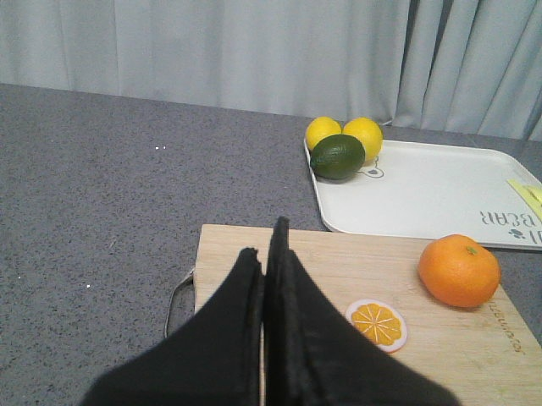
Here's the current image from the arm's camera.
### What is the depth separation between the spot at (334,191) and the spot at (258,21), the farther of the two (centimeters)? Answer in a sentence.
The gap is 11.4 centimeters.

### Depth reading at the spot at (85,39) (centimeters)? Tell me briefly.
Roughly 71.1 centimeters.

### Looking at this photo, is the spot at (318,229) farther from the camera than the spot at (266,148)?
No

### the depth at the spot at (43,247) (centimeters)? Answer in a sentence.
It's roughly 43.6 centimeters from the lens.

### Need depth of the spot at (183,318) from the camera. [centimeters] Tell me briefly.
Roughly 38.4 centimeters.

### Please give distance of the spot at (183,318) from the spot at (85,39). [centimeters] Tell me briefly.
Close to 54.7 centimeters.

